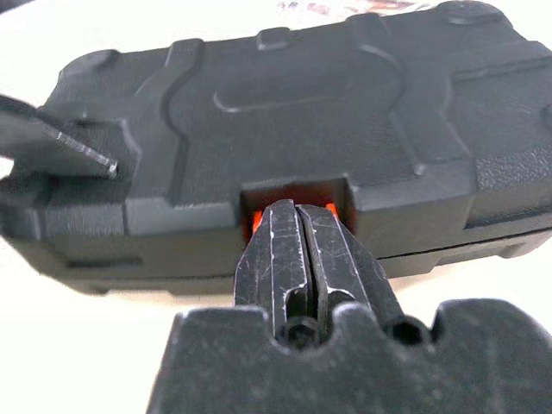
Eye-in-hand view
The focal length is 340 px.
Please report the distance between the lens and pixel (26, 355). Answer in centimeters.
I'd say 14.0 centimeters.
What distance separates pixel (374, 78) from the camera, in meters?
Approximately 0.138 meters.
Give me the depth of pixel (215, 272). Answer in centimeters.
Depth: 12.6 centimeters.
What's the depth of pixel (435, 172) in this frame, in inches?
Roughly 4.2 inches.
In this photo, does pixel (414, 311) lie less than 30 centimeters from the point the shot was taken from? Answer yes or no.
yes
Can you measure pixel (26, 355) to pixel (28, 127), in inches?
Best guess: 3.8 inches.
